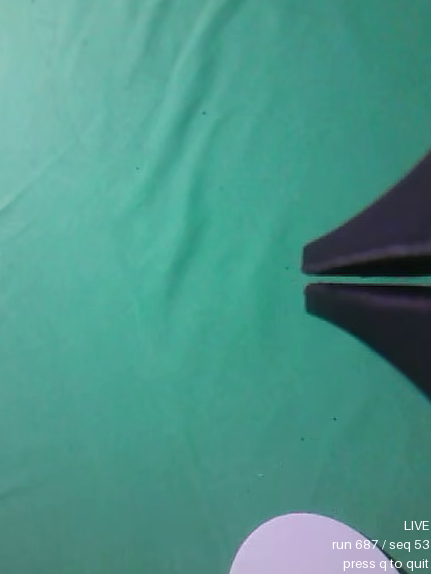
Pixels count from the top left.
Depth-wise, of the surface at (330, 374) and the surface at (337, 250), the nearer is the surface at (337, 250).
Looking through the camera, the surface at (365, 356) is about 31.6 cm away.
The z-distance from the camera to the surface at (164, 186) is 39.3 cm.
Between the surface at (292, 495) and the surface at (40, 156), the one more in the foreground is the surface at (292, 495).
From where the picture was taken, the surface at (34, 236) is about 46.6 cm away.
